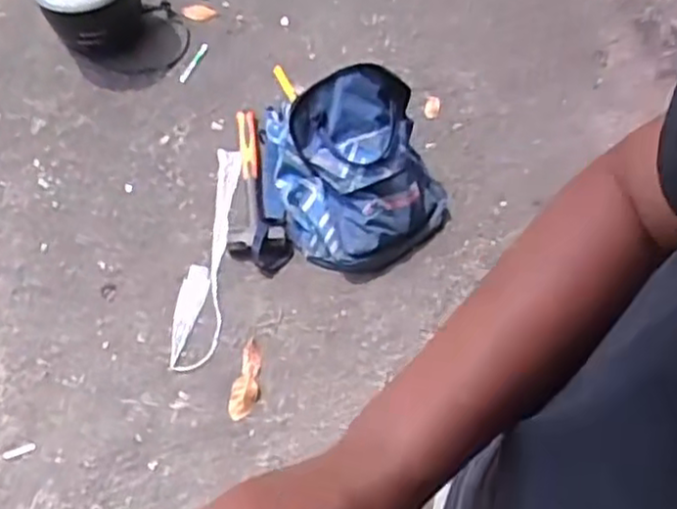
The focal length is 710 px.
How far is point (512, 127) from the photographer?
1.760 meters

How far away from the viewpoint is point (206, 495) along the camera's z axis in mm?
1376

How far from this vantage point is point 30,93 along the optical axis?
5.897 feet

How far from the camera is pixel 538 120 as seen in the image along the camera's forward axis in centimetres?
177.4

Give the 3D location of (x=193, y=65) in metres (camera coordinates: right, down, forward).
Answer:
(-0.366, -0.477, 1.803)

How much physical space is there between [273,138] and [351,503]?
132.2 centimetres

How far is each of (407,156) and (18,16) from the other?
1.114 meters

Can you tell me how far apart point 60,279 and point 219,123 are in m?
0.521

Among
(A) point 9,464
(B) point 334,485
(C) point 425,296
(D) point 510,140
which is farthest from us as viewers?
(D) point 510,140

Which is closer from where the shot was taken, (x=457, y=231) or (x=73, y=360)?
(x=73, y=360)

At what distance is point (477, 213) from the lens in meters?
1.665

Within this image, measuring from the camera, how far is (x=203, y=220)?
1609 millimetres

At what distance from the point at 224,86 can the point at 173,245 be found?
17.97 inches

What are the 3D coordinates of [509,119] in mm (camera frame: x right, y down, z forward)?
(423, -333, 1772)

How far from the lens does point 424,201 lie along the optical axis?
1568mm

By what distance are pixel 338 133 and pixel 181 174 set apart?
42.4 cm

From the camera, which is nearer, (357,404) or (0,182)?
(357,404)

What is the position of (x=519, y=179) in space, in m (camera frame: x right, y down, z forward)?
(0.432, -0.178, 1.700)

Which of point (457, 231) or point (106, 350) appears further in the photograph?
point (457, 231)

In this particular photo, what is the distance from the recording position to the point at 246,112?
171.5 cm

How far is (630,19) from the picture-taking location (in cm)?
188.1

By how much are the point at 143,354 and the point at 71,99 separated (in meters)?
0.736

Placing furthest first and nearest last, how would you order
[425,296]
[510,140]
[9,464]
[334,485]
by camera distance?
[510,140] > [425,296] > [9,464] > [334,485]
